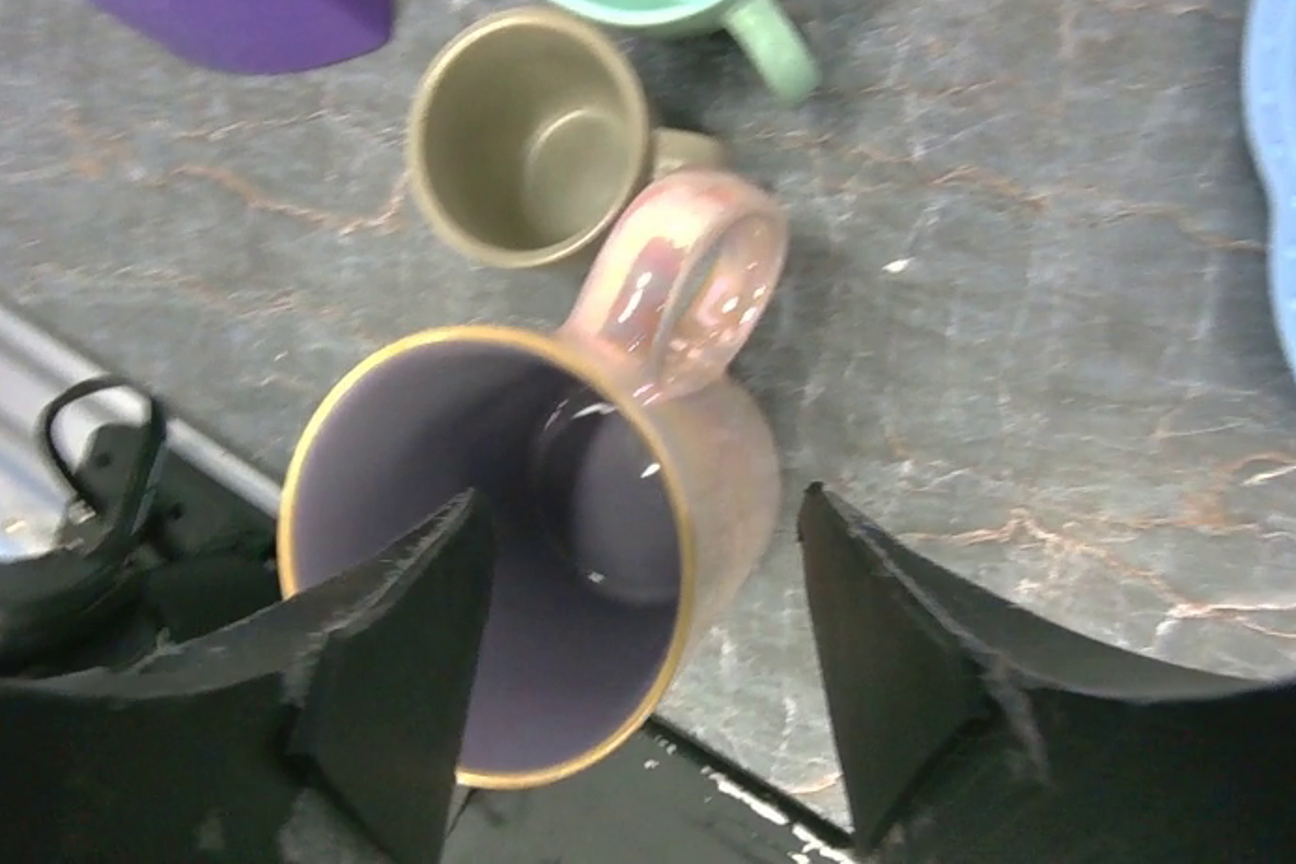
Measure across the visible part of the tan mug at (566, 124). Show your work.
Real size ≈ 6.6 cm
Endpoints: (451, 245), (628, 60)
Size in pixels = √((628 - 451)² + (245 - 60)²) = 256 px
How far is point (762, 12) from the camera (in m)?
0.19
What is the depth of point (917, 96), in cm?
22.9
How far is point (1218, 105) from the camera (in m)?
0.21
